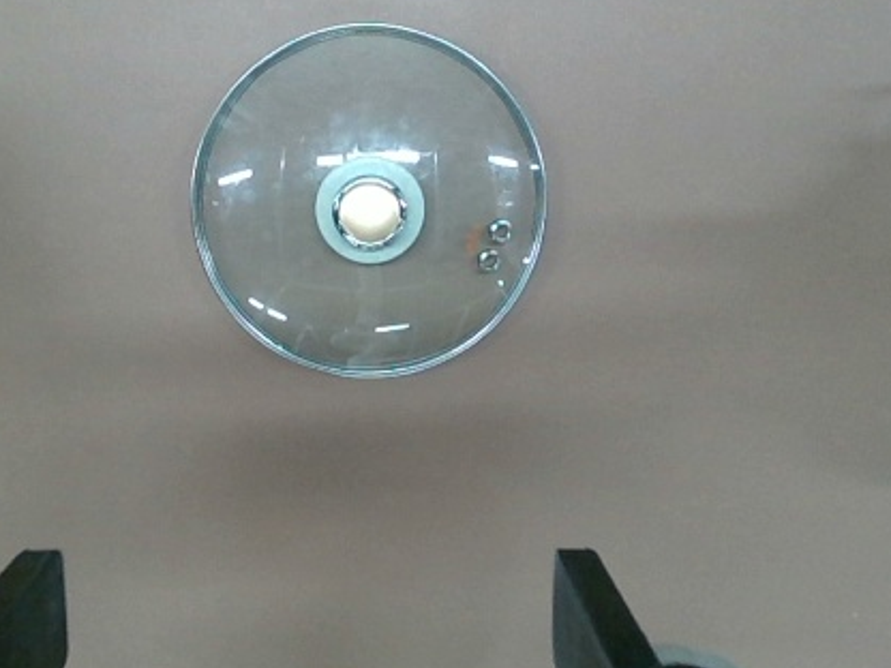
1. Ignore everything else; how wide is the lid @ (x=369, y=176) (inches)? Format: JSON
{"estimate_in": 9.4}
